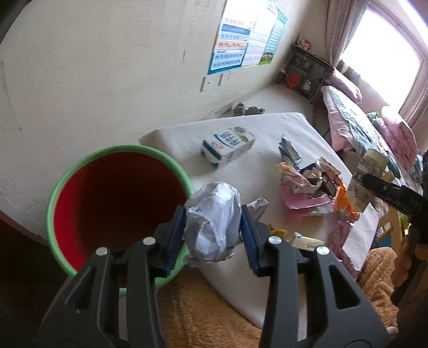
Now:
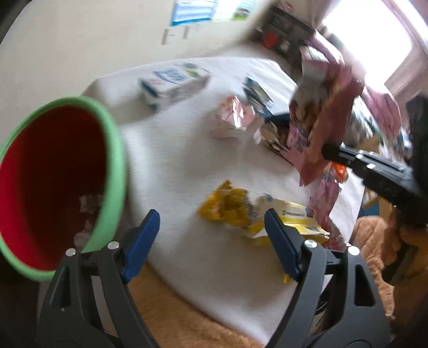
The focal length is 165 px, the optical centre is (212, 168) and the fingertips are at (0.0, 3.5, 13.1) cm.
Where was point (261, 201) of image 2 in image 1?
[293, 238]
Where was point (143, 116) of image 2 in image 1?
[207, 171]
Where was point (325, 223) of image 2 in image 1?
[339, 254]
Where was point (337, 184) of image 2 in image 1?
[349, 223]
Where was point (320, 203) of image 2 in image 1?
[336, 239]
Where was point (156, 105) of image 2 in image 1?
[217, 164]
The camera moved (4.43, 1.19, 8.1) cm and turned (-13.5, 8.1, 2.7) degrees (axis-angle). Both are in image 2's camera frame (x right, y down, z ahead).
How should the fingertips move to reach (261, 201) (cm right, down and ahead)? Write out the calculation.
In image 1: (293, 238)
Lens distortion: too large to triangulate
Estimated depth ~ 17.6 cm
Right of the camera ~ 5.4 cm
Down from the camera ~ 3.6 cm
Offset = (right, down, depth) - fingertips = (5.4, 3.6, 17.6) - (0.0, 3.5, 13.1) = (5.4, 0.1, 4.5) cm
Would the fingertips close on that exact spot? no
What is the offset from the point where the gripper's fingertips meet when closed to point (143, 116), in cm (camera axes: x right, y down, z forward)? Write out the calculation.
In image 1: (207, 171)
Lens distortion: too large to triangulate
Estimated depth ~ 21.7 cm
Right of the camera ~ -10.1 cm
Down from the camera ~ -7.7 cm
Offset = (right, down, depth) - fingertips = (-10.1, -7.7, 21.7) - (0.0, 3.5, 13.1) = (-10.1, -11.2, 8.6) cm
Would the fingertips close on that exact spot? no
